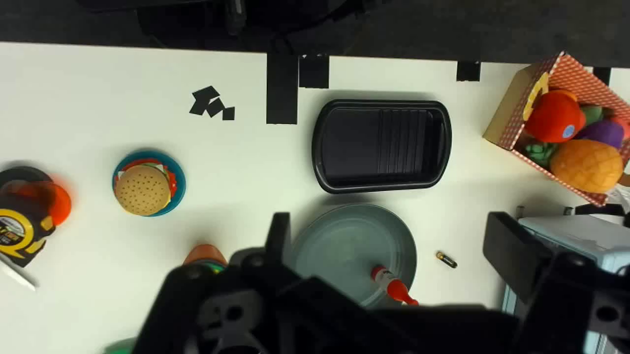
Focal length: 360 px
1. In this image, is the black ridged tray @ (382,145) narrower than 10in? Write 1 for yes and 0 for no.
1
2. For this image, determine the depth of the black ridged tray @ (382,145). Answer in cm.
62.0cm, roughly.
